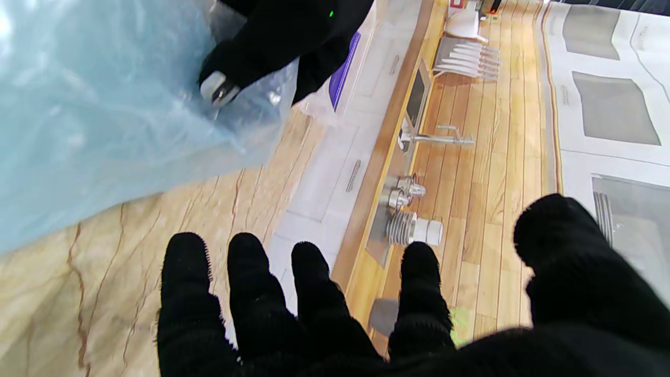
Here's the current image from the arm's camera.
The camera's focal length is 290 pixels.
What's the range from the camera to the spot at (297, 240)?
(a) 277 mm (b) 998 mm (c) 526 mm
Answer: (c)
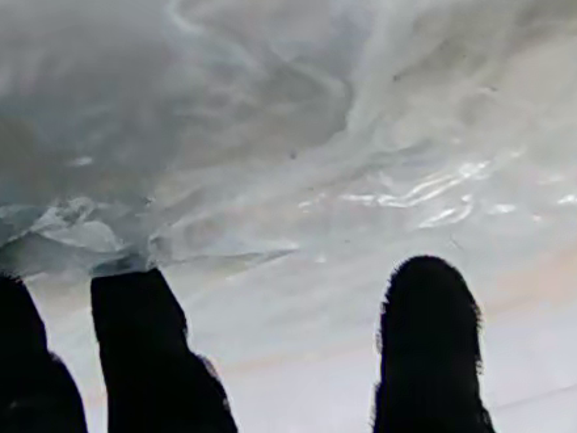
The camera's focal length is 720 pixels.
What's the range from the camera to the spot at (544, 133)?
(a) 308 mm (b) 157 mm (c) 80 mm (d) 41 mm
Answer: (b)
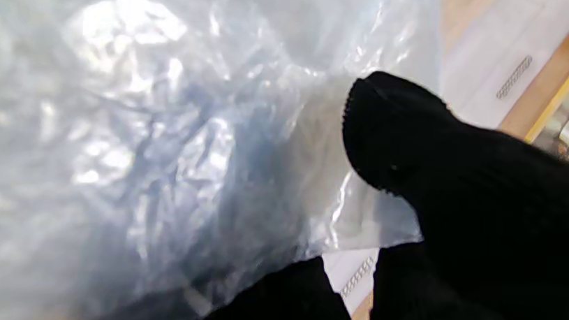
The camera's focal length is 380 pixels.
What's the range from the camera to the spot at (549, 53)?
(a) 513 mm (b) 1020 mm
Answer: (a)
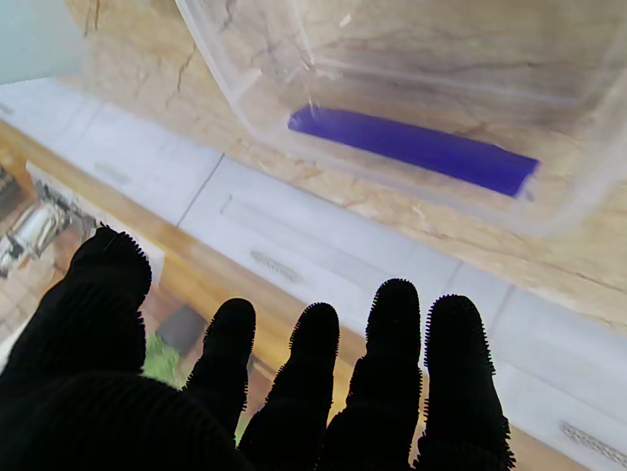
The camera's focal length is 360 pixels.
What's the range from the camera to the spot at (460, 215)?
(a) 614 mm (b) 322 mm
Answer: (b)
